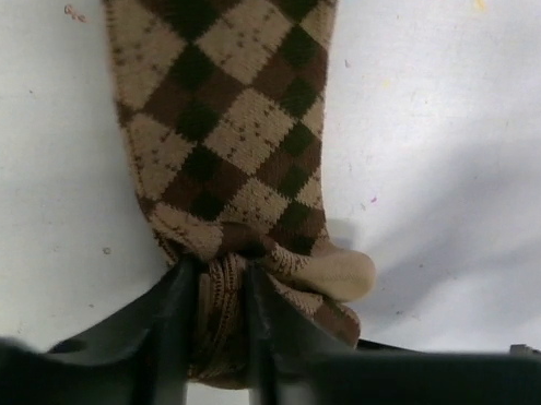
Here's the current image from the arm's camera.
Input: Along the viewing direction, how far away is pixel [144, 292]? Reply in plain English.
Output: Estimated at 4.2 inches.
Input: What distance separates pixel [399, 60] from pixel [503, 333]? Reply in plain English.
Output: Approximately 10.4 inches.
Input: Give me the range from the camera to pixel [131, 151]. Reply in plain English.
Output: Estimated at 5.3 inches.
